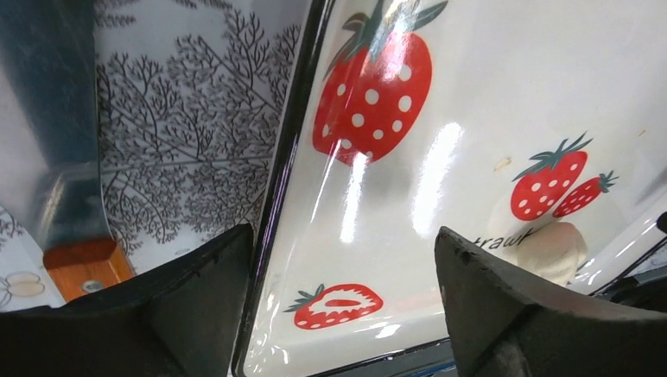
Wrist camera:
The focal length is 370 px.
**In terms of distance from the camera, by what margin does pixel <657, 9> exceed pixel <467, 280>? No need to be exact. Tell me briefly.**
By about 4 centimeters.

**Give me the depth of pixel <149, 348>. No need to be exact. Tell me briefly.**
I'd say 7 centimeters.

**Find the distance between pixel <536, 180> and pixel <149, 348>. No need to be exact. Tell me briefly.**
Best guess: 20 centimeters.

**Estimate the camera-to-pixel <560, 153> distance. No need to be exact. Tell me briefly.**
Around 19 centimeters.

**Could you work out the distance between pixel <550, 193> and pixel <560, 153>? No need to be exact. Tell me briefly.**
Around 3 centimeters, point to point.

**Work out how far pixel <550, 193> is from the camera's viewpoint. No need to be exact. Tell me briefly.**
Estimated at 21 centimeters.

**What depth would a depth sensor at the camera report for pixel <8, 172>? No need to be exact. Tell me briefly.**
That's 12 centimeters.

